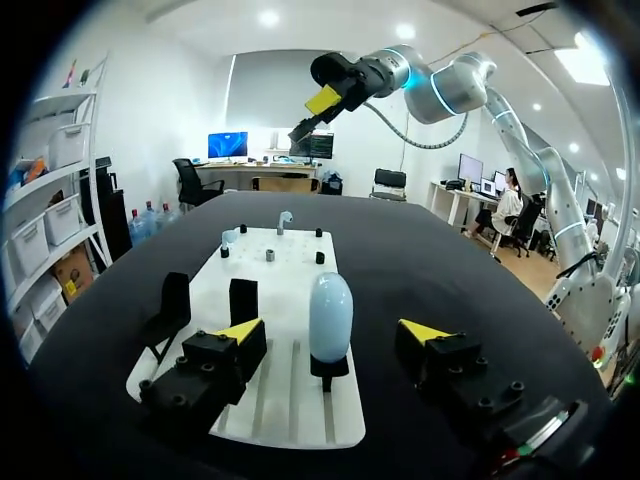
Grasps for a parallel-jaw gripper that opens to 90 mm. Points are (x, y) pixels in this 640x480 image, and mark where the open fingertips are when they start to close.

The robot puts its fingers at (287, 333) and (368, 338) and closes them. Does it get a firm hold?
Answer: Yes

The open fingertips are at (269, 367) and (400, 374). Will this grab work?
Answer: No

